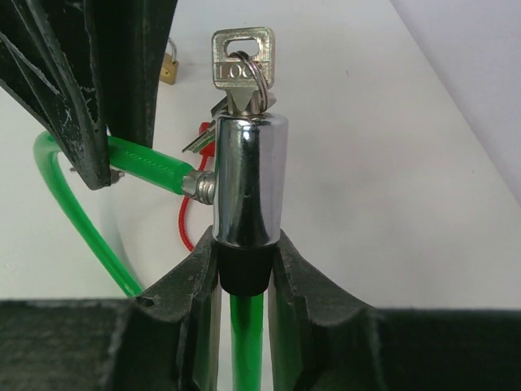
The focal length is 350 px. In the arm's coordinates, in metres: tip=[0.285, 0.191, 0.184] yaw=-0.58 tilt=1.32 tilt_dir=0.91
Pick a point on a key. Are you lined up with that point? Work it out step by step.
Key: pixel (232, 76)
Where the gripper would land, going straight down: (247, 235)
Offset right in the image ≈ -0.023 m
Offset up in the image ≈ 0.026 m
Image right, in the arm's axes = (cos(yaw), sin(yaw)) = (cos(-0.58), sin(-0.58)) = (0.836, -0.548)
Image up, in the arm's axes = (-sin(yaw), cos(yaw)) = (0.548, 0.836)
Move = offset right * image right + offset up * image up = -0.023 * (0.836, -0.548) + 0.026 * (0.548, 0.836) = (-0.005, 0.034) m
Goal = tip + move = (0.285, 0.191) + (-0.005, 0.034) = (0.280, 0.225) m
Distance to move = sqrt((-0.005)^2 + 0.034^2) = 0.034 m
Lined up (within 0.02 m)? 0.034 >= 0.02, so no
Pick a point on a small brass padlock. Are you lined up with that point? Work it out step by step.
Small brass padlock: pixel (170, 73)
Where the gripper would land, going straight down: (247, 235)
Offset right in the image ≈ -0.039 m
Offset up in the image ≈ 0.228 m
Image right, in the arm's axes = (cos(yaw), sin(yaw)) = (cos(-0.58), sin(-0.58)) = (0.836, -0.548)
Image up, in the arm's axes = (-sin(yaw), cos(yaw)) = (0.548, 0.836)
Move = offset right * image right + offset up * image up = -0.039 * (0.836, -0.548) + 0.228 * (0.548, 0.836) = (0.092, 0.212) m
Goal = tip + move = (0.285, 0.191) + (0.092, 0.212) = (0.377, 0.403) m
Distance to move = sqrt(0.092^2 + 0.212^2) = 0.231 m
Lined up (within 0.02 m)? 0.231 >= 0.02, so no
